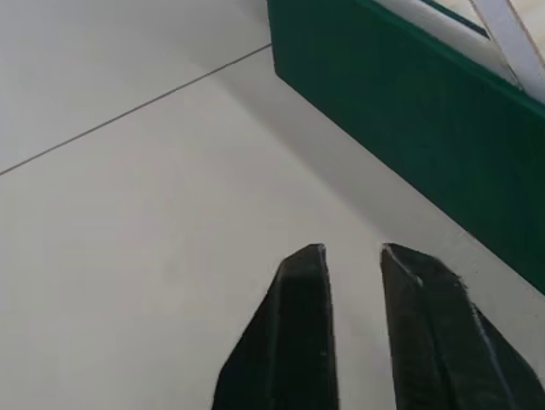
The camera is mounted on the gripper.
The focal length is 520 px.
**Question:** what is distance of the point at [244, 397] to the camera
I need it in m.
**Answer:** Roughly 0.063 meters.

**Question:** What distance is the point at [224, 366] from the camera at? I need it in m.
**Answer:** Roughly 0.071 meters.

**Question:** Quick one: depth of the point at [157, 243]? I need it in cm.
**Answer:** Roughly 17.9 centimeters.

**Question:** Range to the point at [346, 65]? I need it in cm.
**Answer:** Roughly 17.2 centimeters.

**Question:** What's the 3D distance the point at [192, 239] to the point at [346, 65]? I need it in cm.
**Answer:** Roughly 7.9 centimeters.

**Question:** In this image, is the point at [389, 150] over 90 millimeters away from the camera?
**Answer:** Yep.

